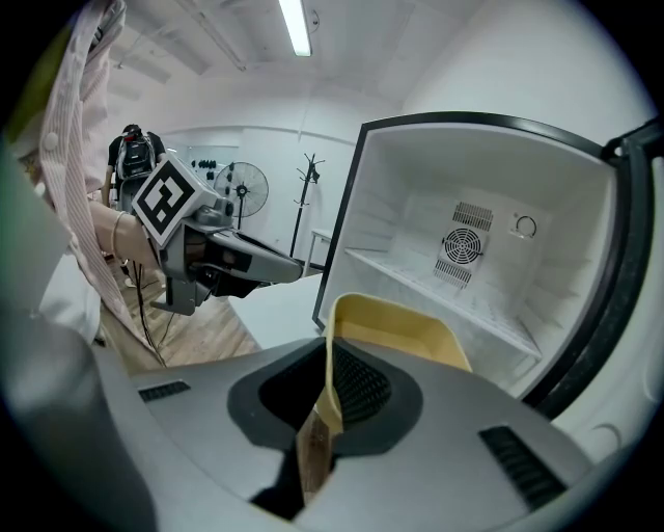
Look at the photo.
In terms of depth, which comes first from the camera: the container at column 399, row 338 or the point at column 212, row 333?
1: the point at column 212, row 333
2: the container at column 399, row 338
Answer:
2
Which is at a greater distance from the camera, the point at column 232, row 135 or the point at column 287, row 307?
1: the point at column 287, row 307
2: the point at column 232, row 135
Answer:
2
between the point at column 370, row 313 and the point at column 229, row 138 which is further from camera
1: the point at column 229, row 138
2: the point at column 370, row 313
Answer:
1
